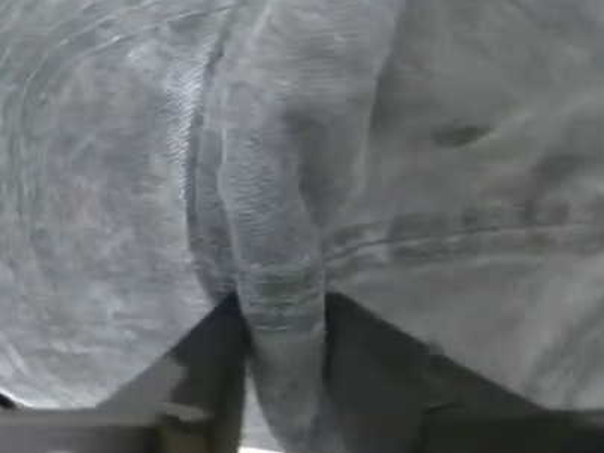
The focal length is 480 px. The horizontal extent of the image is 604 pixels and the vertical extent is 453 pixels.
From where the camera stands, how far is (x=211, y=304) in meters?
0.107

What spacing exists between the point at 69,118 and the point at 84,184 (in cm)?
1.5

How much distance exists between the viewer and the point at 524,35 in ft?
0.357

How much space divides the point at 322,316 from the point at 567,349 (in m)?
0.072

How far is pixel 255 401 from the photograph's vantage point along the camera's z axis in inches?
3.88

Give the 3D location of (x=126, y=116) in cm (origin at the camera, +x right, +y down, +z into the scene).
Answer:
(-3.9, -2.4, 10.2)

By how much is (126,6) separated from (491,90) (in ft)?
0.265

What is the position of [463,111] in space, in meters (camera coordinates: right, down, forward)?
(0.035, -0.026, 0.113)

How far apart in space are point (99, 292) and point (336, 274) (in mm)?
56

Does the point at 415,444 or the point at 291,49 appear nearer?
the point at 415,444

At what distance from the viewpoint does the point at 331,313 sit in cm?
9.7

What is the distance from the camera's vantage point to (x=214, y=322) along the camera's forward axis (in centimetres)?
8.6

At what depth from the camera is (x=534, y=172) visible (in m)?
0.120

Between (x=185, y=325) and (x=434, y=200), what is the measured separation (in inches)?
2.56

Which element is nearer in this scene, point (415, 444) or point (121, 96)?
point (415, 444)

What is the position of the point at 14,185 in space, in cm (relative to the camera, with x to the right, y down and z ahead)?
(-6.6, -0.9, 10.3)

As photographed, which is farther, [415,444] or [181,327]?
[181,327]

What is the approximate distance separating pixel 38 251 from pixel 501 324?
4.46 inches

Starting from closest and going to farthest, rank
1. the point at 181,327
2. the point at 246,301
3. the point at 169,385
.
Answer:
the point at 169,385 → the point at 246,301 → the point at 181,327

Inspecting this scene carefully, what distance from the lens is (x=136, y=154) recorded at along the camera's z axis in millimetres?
104

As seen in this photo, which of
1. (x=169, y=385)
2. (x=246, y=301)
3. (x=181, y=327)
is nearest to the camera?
(x=169, y=385)

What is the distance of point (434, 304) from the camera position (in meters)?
0.120

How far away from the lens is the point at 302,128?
3.70 inches
